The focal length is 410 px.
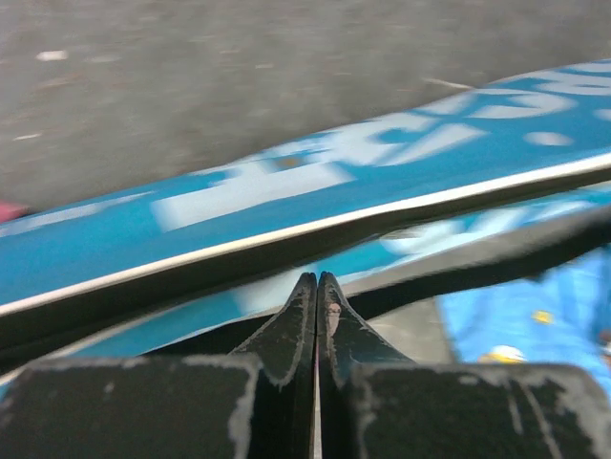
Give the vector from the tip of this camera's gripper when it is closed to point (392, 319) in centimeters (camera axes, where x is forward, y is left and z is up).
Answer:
(16.4, -6.2, -5.0)

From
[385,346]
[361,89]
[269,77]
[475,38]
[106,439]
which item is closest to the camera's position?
[106,439]

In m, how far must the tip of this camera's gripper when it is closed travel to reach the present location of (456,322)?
0.218

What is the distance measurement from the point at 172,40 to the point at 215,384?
1.002ft

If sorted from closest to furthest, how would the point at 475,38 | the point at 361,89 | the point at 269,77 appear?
the point at 269,77
the point at 361,89
the point at 475,38

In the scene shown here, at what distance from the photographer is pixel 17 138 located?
0.838 ft

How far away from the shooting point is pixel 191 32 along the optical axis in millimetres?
294

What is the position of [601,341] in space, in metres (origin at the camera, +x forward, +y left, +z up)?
(0.345, -0.258, -0.098)

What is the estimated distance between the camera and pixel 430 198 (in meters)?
0.142

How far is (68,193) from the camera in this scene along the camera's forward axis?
0.259 metres

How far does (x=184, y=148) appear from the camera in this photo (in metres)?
0.283

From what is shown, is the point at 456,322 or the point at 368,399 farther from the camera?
the point at 456,322

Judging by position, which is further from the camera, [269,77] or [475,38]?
[475,38]

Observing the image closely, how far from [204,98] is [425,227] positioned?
0.205 meters

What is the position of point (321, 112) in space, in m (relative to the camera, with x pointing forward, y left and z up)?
(0.316, -0.012, 0.089)

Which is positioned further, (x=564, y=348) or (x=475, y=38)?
(x=475, y=38)

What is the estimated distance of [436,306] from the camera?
12.80 inches

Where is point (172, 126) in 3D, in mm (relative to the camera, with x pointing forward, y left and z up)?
(282, 90, 69)

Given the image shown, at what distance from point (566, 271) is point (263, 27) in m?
0.326

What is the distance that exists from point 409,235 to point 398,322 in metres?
0.187

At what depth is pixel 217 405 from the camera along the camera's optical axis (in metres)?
0.032

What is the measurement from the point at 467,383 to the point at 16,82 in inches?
12.29

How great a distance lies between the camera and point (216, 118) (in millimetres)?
292

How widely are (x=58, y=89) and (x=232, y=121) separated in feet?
0.356

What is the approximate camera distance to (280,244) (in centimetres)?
13.6

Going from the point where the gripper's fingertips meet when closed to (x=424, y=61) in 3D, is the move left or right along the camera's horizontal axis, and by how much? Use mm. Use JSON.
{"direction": "right", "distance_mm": 97}

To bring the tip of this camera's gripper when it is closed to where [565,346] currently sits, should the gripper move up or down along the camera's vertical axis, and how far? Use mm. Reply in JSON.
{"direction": "down", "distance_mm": 76}
